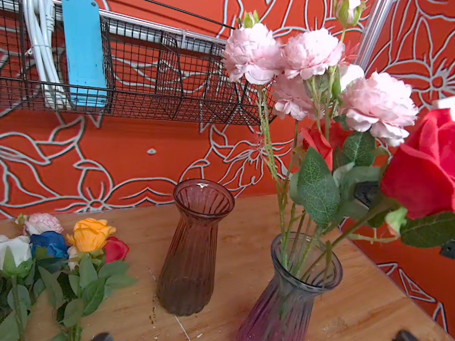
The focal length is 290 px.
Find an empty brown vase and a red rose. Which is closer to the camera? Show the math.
Empty brown vase: at (194, 249), depth ≈ 47.2 cm
Red rose: at (445, 163), depth ≈ 17.0 cm
Depths: 17.0 < 47.2
Answer: red rose
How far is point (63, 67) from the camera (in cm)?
48.3
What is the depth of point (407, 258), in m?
0.82
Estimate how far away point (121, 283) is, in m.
0.52
